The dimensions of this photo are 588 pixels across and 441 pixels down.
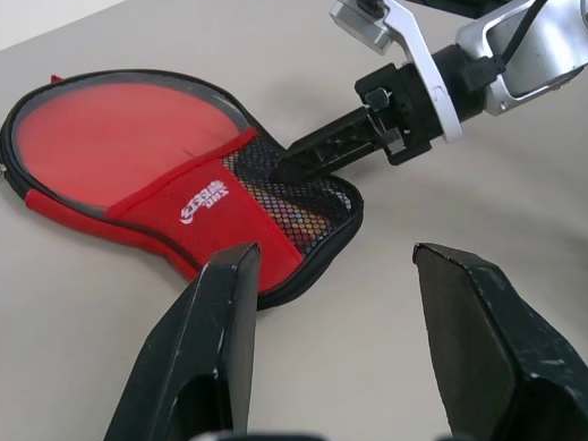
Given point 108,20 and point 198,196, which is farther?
point 108,20

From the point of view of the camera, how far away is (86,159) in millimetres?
305

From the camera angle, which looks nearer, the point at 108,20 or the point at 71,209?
the point at 71,209

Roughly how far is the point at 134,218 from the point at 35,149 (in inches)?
3.98

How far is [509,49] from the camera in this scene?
246 mm

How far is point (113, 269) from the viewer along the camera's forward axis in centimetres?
26.4

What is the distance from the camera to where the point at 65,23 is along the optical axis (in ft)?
1.528

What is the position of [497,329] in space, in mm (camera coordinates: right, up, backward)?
(30, -16, -66)

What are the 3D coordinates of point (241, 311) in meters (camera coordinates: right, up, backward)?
(-0.009, -0.015, -0.075)

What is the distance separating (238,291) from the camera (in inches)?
2.89

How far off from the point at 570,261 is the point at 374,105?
185mm

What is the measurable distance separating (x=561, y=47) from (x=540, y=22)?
18mm

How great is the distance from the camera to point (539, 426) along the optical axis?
6.4 centimetres

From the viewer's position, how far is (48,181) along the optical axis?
0.285 meters

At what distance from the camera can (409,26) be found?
0.254 metres

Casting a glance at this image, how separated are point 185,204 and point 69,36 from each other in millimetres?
293

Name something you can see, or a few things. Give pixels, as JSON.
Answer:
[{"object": "black mesh pocket", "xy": [296, 211]}]
